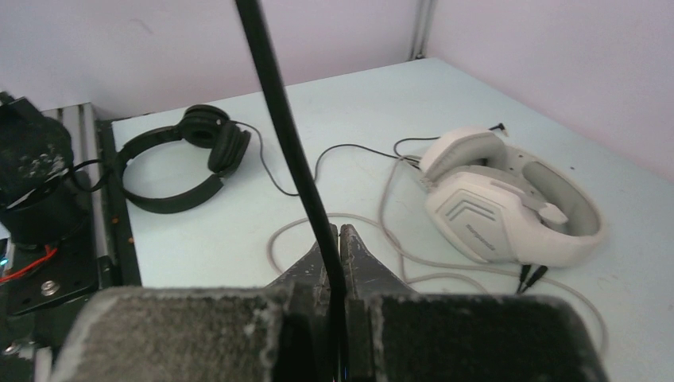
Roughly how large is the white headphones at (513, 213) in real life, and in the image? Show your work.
True size: about 19.3 cm
Edge pixels: (424, 156), (582, 258)
Size in the image = sqrt((582 - 424)^2 + (258 - 156)^2) = 188 px
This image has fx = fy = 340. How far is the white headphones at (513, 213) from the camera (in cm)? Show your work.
Depth = focal length * true size / size in the image = 340 * 19.3 / 188 = 34.9 cm
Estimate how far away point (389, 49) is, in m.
0.84
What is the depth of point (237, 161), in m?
0.44
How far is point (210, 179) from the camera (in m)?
0.42
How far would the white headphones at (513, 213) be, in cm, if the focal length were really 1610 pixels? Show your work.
Depth = focal length * true size / size in the image = 1610 * 19.3 / 188 = 165.3 cm
